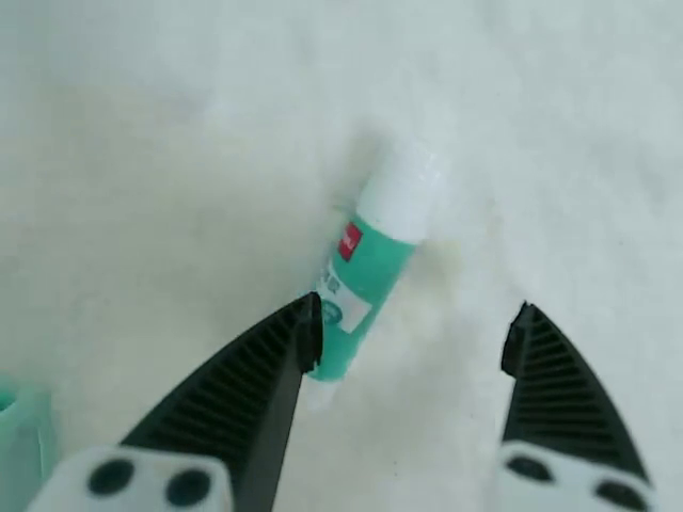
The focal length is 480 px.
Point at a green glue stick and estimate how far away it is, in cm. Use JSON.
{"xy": [385, 229], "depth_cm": 12.9}
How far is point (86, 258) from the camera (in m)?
0.156
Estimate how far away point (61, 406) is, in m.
0.176
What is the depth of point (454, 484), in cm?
16.9
